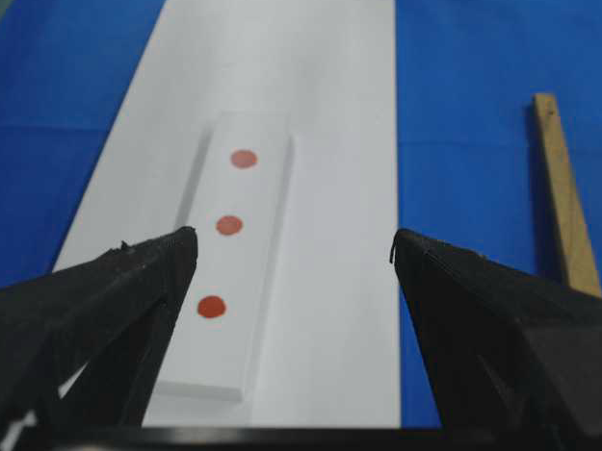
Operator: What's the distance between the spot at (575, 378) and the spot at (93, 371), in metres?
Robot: 0.094 meters
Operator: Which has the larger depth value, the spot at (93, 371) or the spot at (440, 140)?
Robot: the spot at (440, 140)
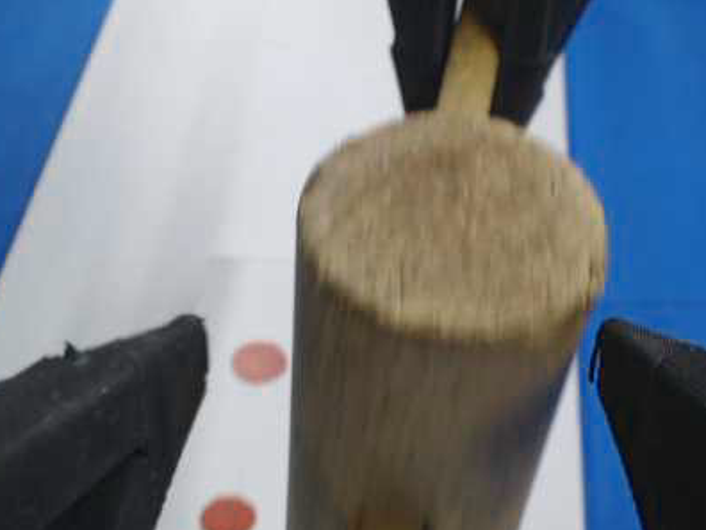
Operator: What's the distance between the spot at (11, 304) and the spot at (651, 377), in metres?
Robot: 0.334 meters
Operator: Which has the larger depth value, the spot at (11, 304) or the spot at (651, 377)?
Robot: the spot at (11, 304)
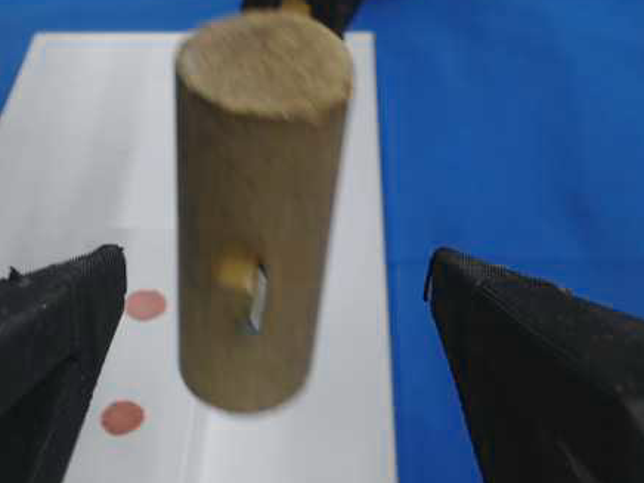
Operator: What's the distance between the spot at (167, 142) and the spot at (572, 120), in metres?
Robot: 0.226 meters
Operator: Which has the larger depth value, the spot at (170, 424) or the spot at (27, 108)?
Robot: the spot at (27, 108)
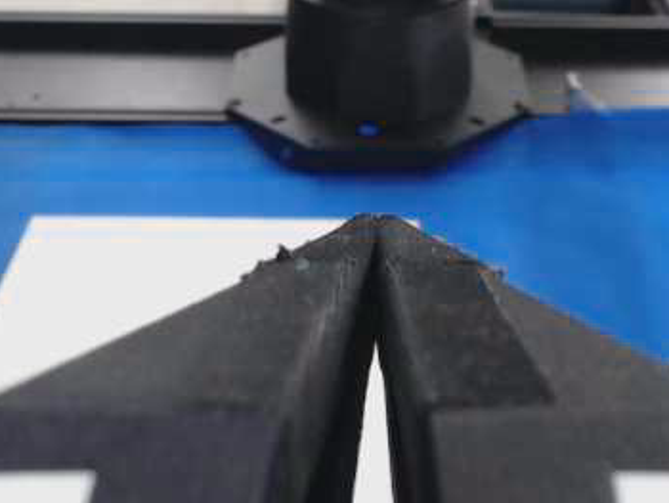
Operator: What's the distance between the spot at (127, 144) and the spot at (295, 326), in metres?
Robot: 0.688 meters
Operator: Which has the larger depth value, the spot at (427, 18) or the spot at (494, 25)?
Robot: the spot at (494, 25)
